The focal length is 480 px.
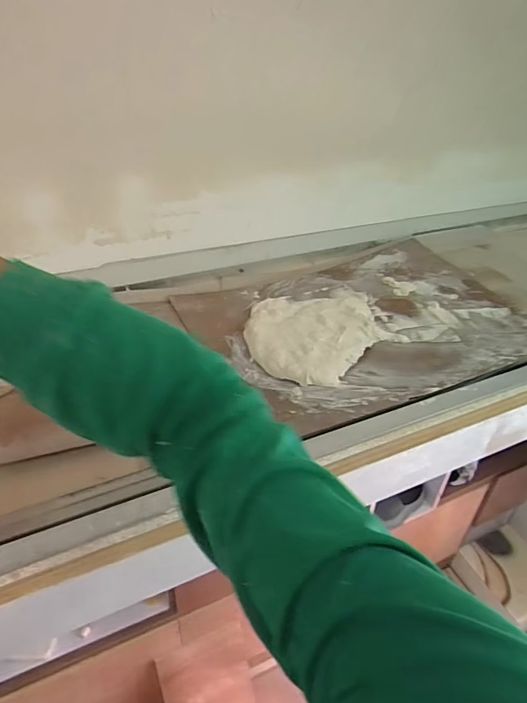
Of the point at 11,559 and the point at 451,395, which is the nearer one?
the point at 11,559

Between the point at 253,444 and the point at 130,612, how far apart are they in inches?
55.28

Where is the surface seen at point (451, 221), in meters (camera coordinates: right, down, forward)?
(0.377, -0.261, 0.958)

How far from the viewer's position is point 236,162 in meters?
0.779

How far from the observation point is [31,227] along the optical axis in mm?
668

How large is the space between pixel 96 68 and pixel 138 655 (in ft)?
5.134

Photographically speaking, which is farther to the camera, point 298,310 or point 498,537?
point 498,537

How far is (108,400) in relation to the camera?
30.6 cm

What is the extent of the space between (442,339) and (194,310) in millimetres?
378

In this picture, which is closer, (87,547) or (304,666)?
(304,666)

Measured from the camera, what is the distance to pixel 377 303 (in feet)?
2.588

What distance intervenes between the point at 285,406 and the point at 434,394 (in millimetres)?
177

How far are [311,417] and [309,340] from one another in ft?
0.472

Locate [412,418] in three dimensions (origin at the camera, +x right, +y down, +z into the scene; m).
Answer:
(0.162, 0.073, 0.520)

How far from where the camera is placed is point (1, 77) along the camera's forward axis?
1.751 ft

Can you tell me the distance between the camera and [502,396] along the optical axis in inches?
21.49

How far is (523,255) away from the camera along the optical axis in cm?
85.0

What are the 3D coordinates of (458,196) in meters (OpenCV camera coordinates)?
(0.388, -0.307, 0.950)

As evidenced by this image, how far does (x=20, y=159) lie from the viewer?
60.5cm

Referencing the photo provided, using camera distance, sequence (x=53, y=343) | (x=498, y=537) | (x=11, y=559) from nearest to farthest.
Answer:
(x=53, y=343), (x=11, y=559), (x=498, y=537)

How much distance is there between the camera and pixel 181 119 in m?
0.682

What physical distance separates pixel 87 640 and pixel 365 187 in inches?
56.05

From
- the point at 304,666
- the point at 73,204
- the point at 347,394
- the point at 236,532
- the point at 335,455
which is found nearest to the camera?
the point at 304,666
